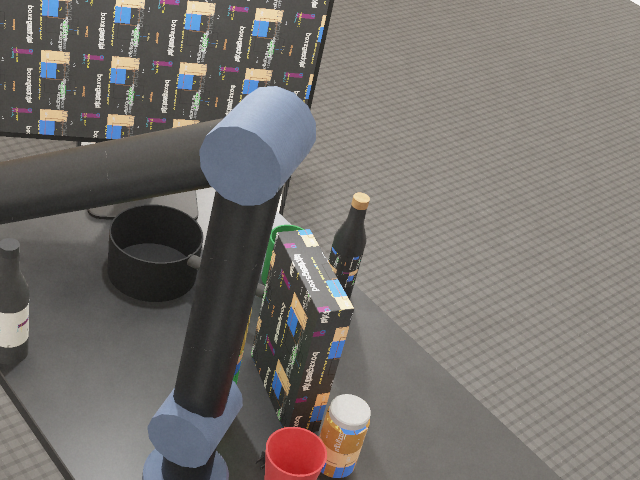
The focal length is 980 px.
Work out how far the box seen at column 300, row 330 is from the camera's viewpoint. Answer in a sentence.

Looking through the camera, the box seen at column 300, row 330 is about 1.50 metres away.

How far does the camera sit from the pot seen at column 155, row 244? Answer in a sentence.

In this image, the depth of the pot seen at column 155, row 244 is roughly 1.90 metres.

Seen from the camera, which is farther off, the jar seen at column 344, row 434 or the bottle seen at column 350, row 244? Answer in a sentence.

Ranking the jar seen at column 344, row 434 and the bottle seen at column 350, row 244 by depth, the farther comes out as the bottle.

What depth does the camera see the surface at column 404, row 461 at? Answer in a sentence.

The camera's distance to the surface at column 404, row 461 comes out to 1.61 metres.

